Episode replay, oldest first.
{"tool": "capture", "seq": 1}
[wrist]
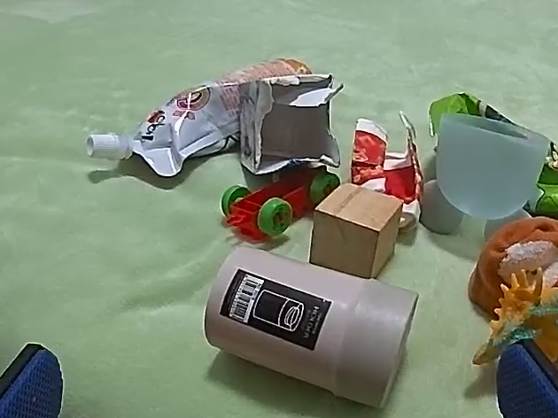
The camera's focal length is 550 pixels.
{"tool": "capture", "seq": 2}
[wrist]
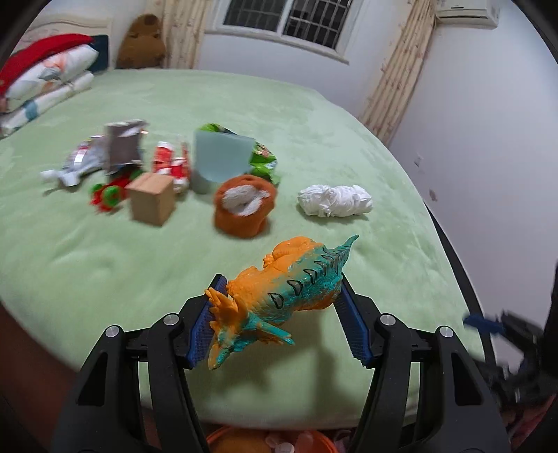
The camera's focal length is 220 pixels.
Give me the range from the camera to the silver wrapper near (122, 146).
Approximately 15.9 cm.
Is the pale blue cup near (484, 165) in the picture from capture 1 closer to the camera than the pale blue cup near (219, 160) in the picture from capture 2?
No.
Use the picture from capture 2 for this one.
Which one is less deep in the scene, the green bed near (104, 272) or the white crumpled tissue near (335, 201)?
The green bed.
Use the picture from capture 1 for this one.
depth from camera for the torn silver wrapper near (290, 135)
Approximately 31.6 cm.
